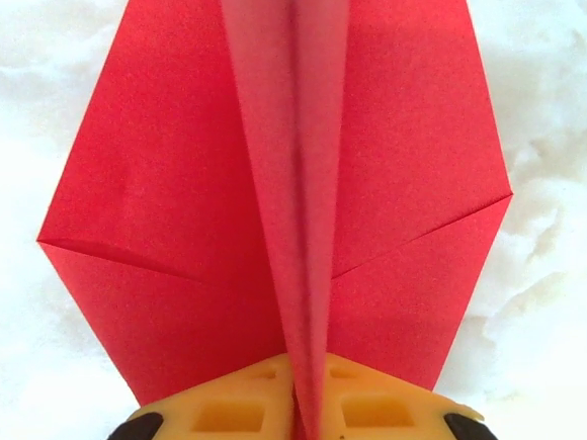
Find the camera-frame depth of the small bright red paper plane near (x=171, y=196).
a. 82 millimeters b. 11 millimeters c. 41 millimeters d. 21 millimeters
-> a
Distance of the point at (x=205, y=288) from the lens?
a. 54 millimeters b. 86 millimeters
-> b
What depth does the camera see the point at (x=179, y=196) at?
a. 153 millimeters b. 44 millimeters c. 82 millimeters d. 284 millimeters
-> c
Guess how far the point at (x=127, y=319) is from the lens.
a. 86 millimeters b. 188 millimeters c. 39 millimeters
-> a
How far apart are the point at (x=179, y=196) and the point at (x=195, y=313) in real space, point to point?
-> 26 millimeters
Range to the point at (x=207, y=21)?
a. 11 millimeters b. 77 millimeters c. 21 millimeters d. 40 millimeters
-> b
